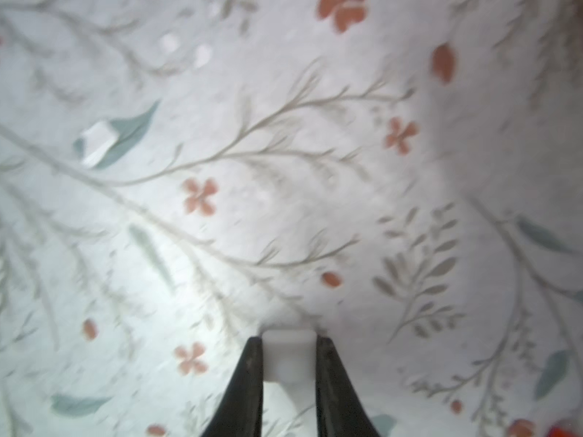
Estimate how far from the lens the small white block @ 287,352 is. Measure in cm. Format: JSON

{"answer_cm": 9.5}

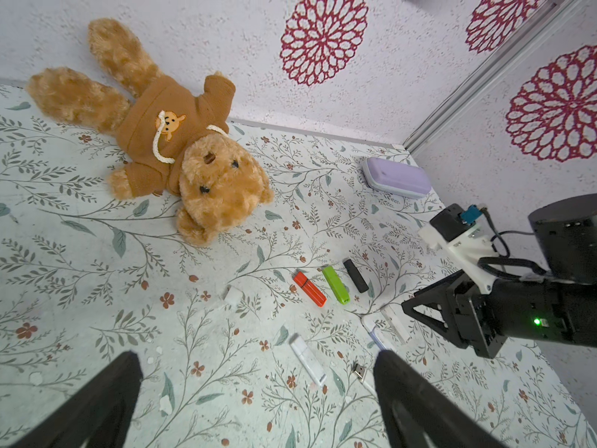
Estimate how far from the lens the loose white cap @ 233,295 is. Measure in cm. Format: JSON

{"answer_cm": 31.8}

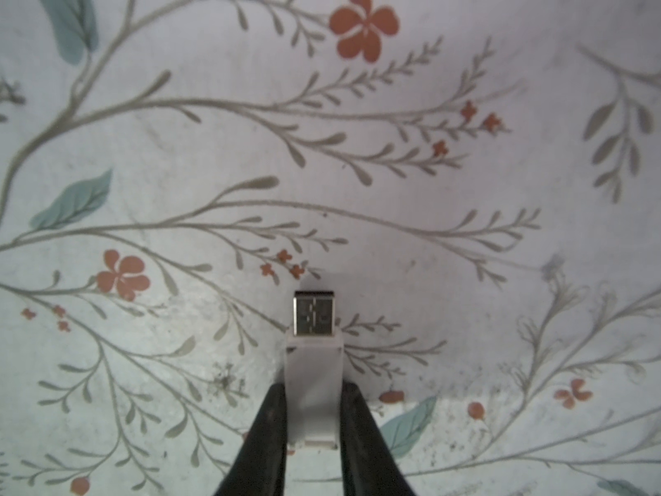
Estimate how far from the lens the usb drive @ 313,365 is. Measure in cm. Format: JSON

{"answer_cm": 8.5}

